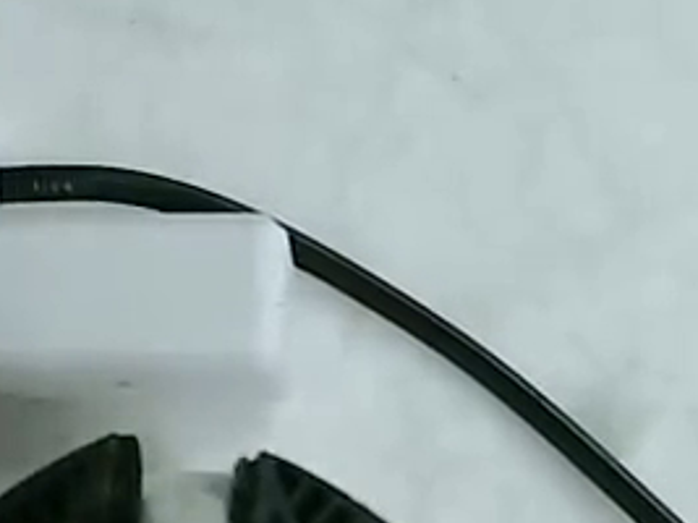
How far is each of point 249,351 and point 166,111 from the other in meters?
0.054

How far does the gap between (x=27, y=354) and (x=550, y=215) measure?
0.271 ft

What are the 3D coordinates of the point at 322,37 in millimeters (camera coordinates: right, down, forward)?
(-4, -35, 189)

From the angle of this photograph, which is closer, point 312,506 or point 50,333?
point 312,506

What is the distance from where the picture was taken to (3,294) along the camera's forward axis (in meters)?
0.148

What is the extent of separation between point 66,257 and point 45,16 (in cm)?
5.5

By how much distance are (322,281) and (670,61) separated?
0.214 feet

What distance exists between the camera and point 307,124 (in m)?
0.185

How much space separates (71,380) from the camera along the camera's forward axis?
15.0 cm

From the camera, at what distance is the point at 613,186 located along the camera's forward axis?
186mm

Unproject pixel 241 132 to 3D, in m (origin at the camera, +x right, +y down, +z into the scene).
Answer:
(-0.017, -0.020, 0.184)

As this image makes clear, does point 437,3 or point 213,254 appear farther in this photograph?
point 437,3

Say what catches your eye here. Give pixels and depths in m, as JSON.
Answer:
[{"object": "white plug", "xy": [92, 302], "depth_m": 0.148}]

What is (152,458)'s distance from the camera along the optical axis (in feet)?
0.556

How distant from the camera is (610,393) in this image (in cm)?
17.7

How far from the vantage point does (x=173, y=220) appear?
152mm

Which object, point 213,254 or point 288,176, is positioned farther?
point 288,176

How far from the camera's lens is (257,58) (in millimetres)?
188
